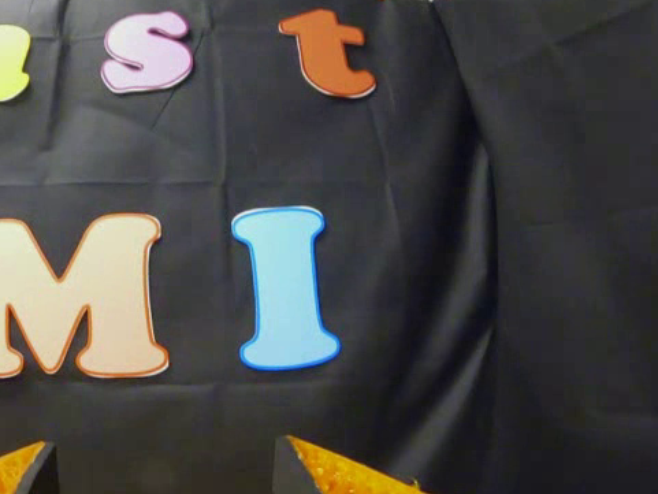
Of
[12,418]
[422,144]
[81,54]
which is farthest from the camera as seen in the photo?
[422,144]

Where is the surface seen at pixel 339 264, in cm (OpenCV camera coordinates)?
(1.8, 3.0, 66.8)

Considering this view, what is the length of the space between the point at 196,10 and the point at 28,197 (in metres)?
0.488

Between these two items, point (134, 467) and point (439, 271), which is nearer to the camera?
point (134, 467)

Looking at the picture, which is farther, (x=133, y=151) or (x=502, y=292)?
(x=502, y=292)

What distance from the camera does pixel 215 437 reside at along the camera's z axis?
1.850ft

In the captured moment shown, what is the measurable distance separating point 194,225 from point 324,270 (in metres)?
0.208

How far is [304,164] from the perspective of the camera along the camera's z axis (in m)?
0.679

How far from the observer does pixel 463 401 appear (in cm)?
72.7

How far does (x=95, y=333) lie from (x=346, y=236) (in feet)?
1.345

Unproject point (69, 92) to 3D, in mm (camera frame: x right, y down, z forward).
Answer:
(-397, -294, 569)

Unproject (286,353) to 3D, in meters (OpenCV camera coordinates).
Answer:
(-0.055, 0.174, 0.612)

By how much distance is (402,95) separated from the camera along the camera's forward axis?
0.773 m

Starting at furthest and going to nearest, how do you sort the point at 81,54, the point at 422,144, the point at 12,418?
the point at 422,144
the point at 81,54
the point at 12,418

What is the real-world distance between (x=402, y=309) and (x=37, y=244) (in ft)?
1.873

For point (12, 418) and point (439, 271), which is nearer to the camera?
point (12, 418)

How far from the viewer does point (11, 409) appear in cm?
48.4

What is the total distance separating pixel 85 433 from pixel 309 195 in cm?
53.6

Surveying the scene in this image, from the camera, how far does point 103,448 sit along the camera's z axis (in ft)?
1.686

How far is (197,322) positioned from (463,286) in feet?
1.493

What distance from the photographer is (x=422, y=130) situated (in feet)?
2.521

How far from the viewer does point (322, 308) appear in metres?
0.646

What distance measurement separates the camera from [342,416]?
25.03 inches
